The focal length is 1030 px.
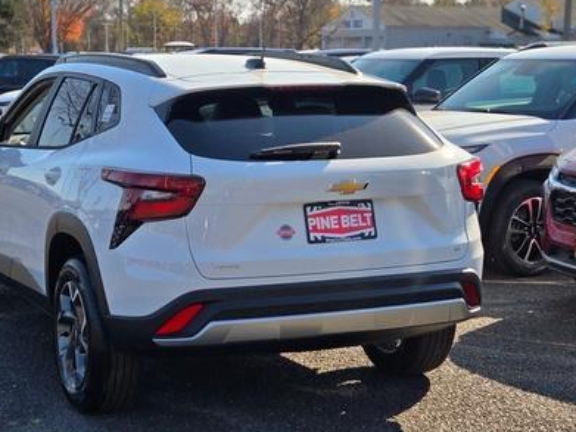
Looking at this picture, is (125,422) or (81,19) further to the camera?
(81,19)

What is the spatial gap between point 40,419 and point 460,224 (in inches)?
88.1

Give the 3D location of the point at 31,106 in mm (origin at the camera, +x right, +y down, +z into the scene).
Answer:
(-1605, -683, 6388)

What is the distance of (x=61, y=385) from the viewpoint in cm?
533

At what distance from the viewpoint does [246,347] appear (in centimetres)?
453

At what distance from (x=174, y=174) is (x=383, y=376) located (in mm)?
1956

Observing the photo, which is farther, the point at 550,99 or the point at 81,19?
the point at 81,19

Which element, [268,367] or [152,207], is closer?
[152,207]

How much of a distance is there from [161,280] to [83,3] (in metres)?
67.1

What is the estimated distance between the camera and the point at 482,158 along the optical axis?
804 cm

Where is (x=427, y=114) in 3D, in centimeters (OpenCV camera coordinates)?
(124, -91, 931)

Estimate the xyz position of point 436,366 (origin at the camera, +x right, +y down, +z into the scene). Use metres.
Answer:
(0.80, 0.81, 5.65)

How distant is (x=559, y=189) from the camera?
7.11 metres

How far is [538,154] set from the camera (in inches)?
325

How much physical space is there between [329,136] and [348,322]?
87 centimetres

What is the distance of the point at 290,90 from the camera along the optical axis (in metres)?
4.90

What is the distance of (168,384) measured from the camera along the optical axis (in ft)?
18.2

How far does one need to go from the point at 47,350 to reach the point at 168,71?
2002 millimetres

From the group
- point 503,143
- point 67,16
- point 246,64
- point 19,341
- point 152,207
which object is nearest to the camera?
point 152,207

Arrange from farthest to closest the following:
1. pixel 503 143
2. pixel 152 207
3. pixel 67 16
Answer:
pixel 67 16 > pixel 503 143 > pixel 152 207

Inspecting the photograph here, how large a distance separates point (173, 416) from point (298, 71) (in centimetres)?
184

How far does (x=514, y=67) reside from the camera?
9724 mm

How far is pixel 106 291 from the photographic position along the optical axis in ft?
15.2
